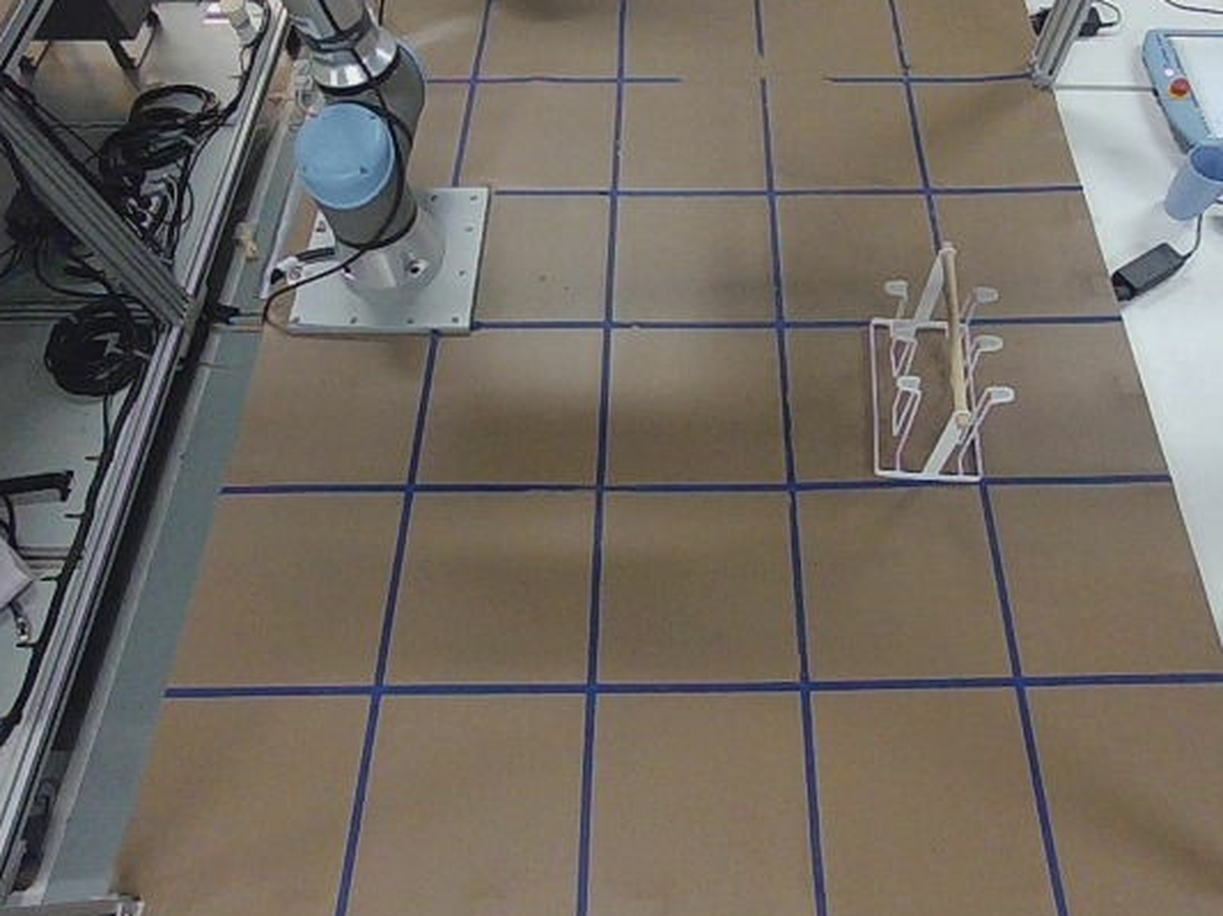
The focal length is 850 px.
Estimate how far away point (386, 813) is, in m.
0.886
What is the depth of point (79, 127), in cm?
226.4
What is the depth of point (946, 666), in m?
0.950
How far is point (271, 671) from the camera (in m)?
0.953
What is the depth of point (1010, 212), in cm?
126.7
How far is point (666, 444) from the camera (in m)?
1.091
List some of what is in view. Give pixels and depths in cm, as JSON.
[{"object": "blue cup on desk", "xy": [1210, 168], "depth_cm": 131.2}, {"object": "white cup rack", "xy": [930, 407], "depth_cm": 111.0}]
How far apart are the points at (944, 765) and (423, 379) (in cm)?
78.6
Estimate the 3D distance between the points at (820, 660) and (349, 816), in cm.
52.5
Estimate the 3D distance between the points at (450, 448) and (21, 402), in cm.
139.0
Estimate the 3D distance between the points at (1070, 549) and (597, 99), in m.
0.974
